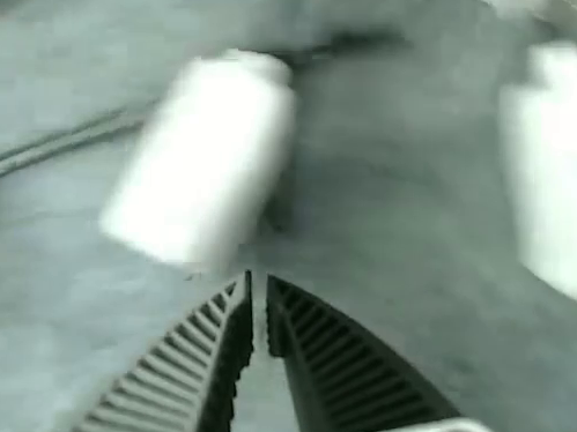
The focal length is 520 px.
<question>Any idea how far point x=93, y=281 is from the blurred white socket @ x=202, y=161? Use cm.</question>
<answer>5.7 cm.</answer>
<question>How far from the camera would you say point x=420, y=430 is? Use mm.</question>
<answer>77 mm.</answer>
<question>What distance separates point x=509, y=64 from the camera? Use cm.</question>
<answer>14.2 cm.</answer>
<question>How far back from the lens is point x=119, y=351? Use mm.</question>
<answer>150 mm.</answer>
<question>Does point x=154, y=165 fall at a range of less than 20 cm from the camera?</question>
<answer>Yes.</answer>
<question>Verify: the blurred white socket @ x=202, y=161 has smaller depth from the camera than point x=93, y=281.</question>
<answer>Yes.</answer>
